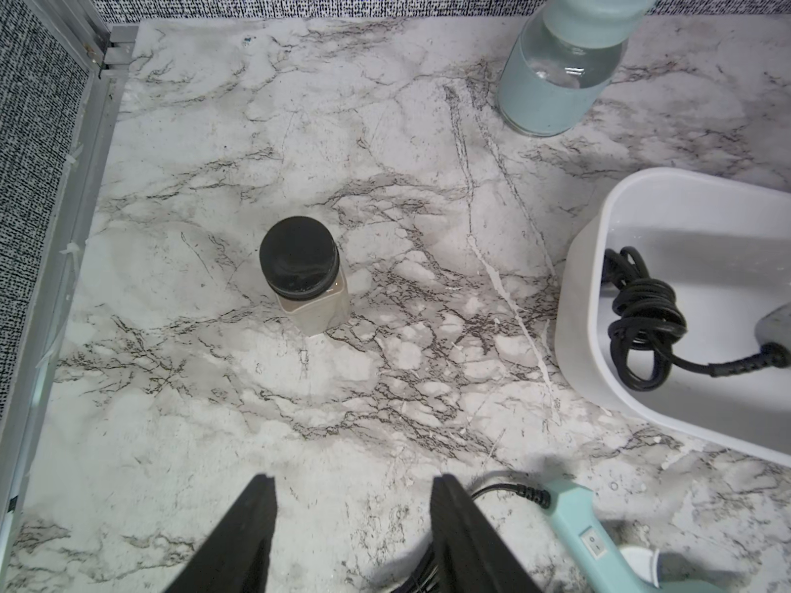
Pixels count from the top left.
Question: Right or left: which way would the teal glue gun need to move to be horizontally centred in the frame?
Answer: left

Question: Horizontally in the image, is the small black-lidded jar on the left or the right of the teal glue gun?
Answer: left

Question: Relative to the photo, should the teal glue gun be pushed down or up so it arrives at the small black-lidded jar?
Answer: up

